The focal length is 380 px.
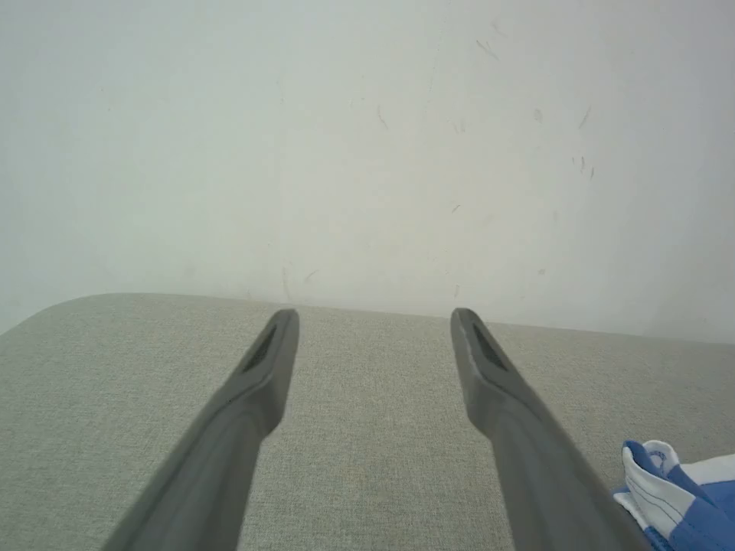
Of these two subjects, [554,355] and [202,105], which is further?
[202,105]

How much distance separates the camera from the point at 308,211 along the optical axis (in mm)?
547

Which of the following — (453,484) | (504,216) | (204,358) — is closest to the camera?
(453,484)

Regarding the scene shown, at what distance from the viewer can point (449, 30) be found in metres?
0.458

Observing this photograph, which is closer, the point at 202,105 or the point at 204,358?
the point at 204,358

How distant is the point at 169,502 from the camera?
0.183ft

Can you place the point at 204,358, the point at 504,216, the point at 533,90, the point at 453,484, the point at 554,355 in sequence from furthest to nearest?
the point at 504,216 > the point at 533,90 > the point at 554,355 > the point at 204,358 > the point at 453,484

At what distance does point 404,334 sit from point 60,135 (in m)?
0.531

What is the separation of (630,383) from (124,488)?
1.457ft

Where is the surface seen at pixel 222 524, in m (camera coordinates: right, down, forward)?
(-0.024, 0.041, 0.060)

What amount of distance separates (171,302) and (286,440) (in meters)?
0.284

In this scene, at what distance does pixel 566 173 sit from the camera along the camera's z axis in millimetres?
512

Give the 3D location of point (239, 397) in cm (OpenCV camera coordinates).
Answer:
(-2.6, 2.5, 7.6)

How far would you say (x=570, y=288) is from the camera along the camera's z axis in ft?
1.880

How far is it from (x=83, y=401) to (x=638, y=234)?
69.5 centimetres

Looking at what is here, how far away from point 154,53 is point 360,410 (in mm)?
498

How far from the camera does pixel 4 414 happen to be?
27.9 cm

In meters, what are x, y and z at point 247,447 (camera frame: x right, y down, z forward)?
(-0.023, 0.034, 0.073)

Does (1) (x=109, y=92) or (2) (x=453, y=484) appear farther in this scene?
(1) (x=109, y=92)

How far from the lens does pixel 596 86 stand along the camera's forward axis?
0.471 meters

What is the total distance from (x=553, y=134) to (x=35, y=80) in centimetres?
67.9

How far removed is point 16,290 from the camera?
61.1 cm

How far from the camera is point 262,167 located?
1.731ft
